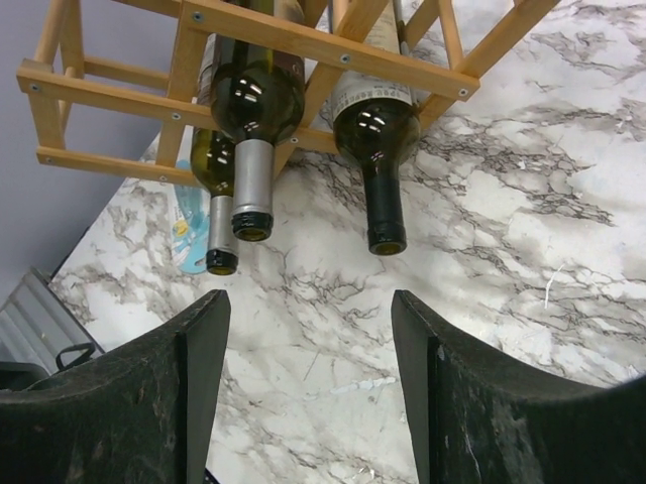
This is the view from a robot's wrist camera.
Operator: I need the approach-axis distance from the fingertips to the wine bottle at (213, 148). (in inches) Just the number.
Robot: 9.6
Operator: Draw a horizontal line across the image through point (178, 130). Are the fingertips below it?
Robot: yes
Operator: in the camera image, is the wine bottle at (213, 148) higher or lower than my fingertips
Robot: higher
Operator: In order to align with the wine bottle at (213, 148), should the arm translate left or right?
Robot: left
